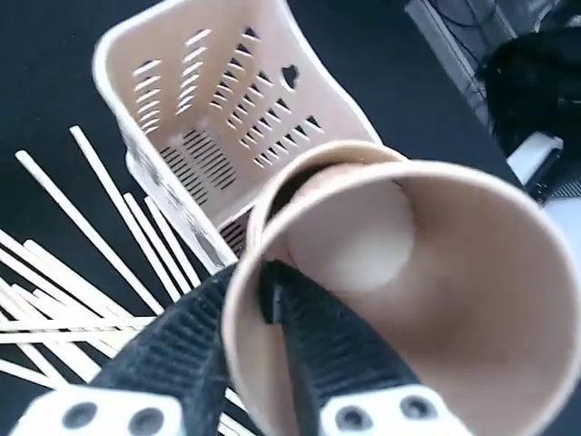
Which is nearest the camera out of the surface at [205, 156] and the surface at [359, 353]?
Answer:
The surface at [359, 353]
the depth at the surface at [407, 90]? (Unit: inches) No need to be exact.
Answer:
14 in
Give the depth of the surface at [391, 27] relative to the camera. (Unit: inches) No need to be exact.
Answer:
14 in
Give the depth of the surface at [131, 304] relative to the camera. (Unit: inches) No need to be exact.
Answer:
11 in
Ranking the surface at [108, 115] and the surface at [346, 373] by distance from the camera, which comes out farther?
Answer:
The surface at [108, 115]
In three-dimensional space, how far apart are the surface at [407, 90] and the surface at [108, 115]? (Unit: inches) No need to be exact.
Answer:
9 in
